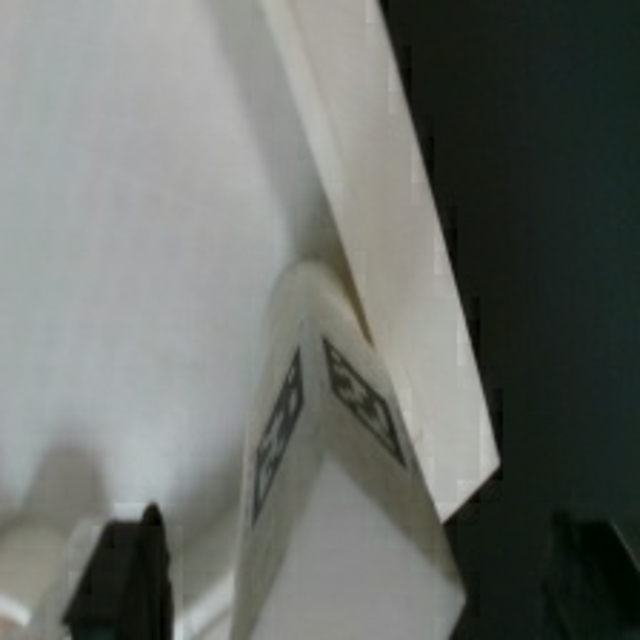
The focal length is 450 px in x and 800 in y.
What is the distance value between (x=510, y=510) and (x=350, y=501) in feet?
0.45

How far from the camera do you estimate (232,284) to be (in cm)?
15.9

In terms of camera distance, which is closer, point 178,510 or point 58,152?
point 58,152

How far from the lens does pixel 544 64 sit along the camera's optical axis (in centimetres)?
15.9

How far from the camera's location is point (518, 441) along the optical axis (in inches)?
7.19

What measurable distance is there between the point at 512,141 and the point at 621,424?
0.280 ft

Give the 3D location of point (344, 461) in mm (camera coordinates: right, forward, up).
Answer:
(3, 75, -14)

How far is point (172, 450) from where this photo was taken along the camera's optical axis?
166mm

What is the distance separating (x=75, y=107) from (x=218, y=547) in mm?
99

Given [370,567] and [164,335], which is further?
[164,335]

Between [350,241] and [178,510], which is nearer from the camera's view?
[350,241]

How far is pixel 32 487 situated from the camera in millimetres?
163

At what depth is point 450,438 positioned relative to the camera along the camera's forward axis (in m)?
0.15

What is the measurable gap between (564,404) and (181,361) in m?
0.15

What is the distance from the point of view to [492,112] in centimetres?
15.9

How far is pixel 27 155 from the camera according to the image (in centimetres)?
14.5

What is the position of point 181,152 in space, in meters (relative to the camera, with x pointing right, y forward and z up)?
(-0.047, 0.150, 0.030)
